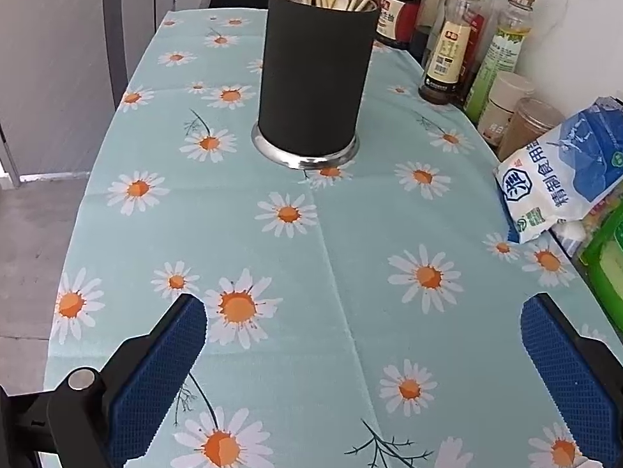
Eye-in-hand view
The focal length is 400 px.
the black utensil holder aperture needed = 10 cm
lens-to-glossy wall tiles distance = 37 cm
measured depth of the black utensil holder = 34 cm
